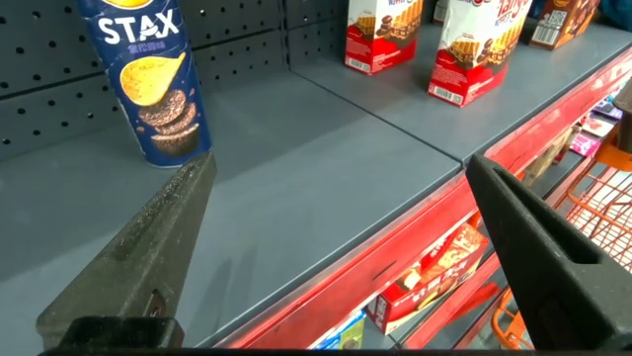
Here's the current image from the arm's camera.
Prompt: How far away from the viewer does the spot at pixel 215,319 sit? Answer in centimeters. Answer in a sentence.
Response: The estimated depth of the spot at pixel 215,319 from the camera is 18.1 cm.

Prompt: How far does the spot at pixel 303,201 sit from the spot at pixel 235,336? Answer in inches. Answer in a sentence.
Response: A string stretched from the spot at pixel 235,336 to the spot at pixel 303,201 would measure 4.1 in.

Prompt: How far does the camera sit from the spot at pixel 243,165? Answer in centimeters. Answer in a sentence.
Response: Looking through the camera, the spot at pixel 243,165 is about 27.4 cm away.

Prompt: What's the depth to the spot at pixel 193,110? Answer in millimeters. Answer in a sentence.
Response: The spot at pixel 193,110 appears at a camera distance of 287 mm.

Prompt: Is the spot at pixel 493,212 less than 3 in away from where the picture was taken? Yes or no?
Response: no

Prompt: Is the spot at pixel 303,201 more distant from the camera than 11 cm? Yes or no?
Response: yes

